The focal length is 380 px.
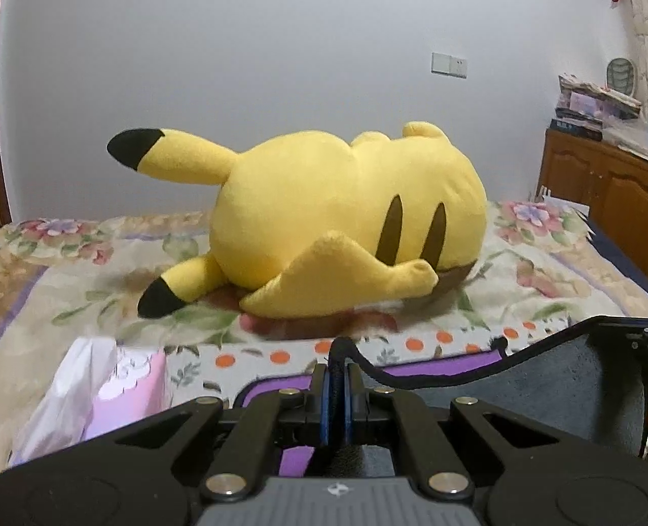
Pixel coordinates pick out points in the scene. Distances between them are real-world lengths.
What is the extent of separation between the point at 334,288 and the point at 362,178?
0.16m

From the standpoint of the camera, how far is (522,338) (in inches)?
16.77

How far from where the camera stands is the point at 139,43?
3.852 ft

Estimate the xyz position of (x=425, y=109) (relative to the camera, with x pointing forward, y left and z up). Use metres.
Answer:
(1.495, -0.429, 0.671)

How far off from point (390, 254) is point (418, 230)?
0.155 ft

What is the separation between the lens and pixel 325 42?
1.32 m

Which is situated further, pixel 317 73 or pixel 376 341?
pixel 317 73

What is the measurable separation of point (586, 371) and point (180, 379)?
35.2 centimetres

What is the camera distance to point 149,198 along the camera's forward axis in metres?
1.47

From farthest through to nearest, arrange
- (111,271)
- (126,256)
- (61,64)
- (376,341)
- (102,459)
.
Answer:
1. (61,64)
2. (126,256)
3. (111,271)
4. (376,341)
5. (102,459)

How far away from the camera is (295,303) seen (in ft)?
1.38

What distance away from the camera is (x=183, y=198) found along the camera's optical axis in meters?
1.50

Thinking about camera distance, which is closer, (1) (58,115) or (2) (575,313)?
(2) (575,313)

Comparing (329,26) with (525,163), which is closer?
(329,26)

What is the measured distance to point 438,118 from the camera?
1.52 metres

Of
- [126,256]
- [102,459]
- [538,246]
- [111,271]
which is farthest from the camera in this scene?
[538,246]

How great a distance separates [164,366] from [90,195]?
147.2cm

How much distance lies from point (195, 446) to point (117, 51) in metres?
1.62

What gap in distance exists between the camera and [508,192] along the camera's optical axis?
1731 mm

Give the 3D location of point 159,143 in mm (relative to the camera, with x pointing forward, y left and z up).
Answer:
(411, 199, 146)

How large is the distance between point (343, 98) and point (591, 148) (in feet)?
3.67

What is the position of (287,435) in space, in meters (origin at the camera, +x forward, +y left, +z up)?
(0.092, 0.010, -0.045)

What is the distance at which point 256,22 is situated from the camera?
4.052ft
